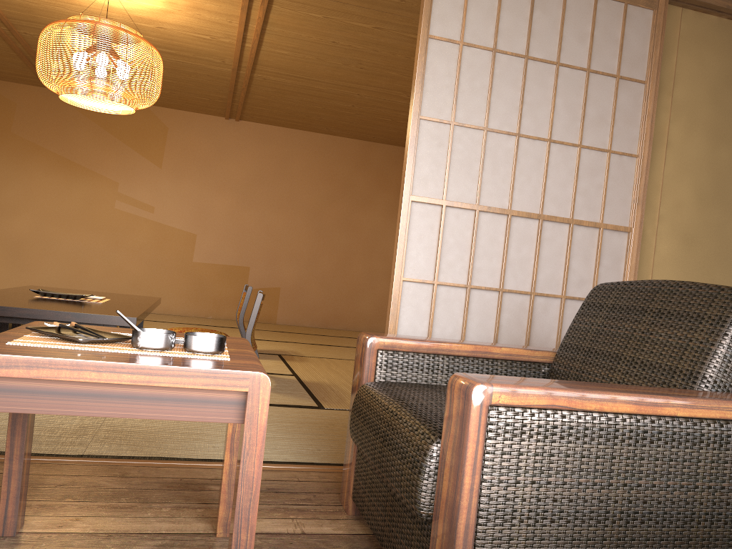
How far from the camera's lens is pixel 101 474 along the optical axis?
1960 mm

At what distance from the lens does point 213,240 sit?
25.9 ft

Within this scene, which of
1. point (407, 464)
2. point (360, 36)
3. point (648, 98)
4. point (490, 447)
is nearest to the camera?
point (490, 447)

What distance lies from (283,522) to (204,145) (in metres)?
6.76

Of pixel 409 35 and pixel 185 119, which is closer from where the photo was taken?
pixel 409 35

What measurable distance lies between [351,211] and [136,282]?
111 inches

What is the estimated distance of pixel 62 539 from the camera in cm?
149

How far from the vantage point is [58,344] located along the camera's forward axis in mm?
1202

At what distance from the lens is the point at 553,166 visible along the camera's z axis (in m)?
3.44

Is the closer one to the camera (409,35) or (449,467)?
(449,467)

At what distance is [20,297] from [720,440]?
3824 mm

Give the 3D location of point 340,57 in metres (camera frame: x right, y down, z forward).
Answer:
(-0.21, -1.91, 5.26)

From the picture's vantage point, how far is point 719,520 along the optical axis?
125 cm

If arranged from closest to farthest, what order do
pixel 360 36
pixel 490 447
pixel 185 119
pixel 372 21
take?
pixel 490 447
pixel 372 21
pixel 360 36
pixel 185 119

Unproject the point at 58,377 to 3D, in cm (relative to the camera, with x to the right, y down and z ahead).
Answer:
(-51, 15, 106)

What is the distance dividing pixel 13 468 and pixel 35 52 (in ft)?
18.9

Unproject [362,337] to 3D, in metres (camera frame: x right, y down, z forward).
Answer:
(-0.01, 0.15, 1.90)

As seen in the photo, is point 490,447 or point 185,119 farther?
point 185,119

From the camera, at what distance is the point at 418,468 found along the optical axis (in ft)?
4.10

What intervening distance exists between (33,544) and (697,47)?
290 centimetres

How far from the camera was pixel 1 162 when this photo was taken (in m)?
7.27

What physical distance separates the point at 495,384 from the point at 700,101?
213 cm

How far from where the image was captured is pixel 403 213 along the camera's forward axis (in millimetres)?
2282
